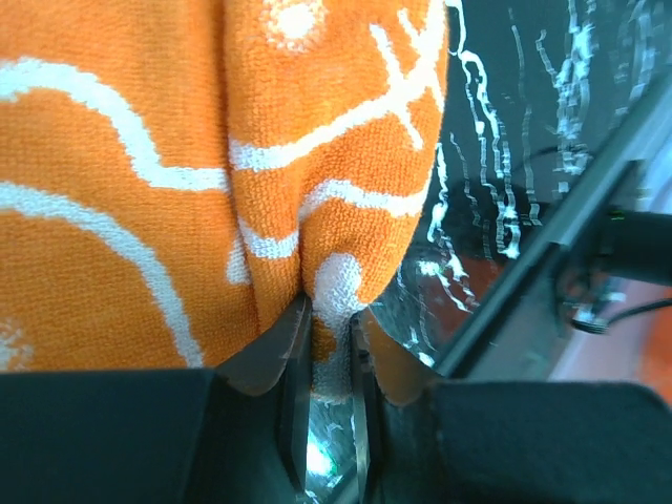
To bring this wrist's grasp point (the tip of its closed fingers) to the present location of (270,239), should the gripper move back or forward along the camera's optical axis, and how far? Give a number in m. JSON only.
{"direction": "back", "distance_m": 0.031}

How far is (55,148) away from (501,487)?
108 mm

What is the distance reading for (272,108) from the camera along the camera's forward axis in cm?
10.6

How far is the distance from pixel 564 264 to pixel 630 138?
18.0cm

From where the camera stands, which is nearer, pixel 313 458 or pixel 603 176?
pixel 313 458

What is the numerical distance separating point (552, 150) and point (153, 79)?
0.283 metres

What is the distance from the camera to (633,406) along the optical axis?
33mm

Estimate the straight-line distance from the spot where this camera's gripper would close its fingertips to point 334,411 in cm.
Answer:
7.0

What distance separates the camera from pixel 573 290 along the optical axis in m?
0.357

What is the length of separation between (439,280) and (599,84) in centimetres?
24.0

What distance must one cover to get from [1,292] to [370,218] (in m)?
0.093

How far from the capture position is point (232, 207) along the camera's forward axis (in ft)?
0.392

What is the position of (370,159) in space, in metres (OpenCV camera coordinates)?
(0.009, -0.028, 0.117)

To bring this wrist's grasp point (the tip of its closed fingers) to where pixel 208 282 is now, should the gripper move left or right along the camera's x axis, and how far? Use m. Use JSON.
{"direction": "left", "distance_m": 0.036}

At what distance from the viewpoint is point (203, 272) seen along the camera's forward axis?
119mm

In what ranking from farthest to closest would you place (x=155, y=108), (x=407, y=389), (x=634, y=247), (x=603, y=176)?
(x=603, y=176), (x=634, y=247), (x=155, y=108), (x=407, y=389)

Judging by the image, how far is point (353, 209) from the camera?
0.388 feet

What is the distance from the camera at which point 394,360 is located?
87 mm

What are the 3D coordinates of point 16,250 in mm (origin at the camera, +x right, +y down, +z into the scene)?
(-75, -1, 94)

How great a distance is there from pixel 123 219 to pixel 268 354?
0.052 metres

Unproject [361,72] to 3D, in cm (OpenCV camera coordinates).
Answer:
(0.7, -5.0, 11.2)

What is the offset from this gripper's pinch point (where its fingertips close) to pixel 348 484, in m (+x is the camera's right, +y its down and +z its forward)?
(0.007, 0.099, 0.061)

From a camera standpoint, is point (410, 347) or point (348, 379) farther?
point (410, 347)

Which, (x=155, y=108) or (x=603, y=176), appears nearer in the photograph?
(x=155, y=108)

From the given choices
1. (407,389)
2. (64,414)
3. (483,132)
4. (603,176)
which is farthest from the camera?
(603,176)

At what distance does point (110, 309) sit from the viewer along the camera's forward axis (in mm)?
108

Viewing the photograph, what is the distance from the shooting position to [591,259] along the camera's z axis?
1.204 ft
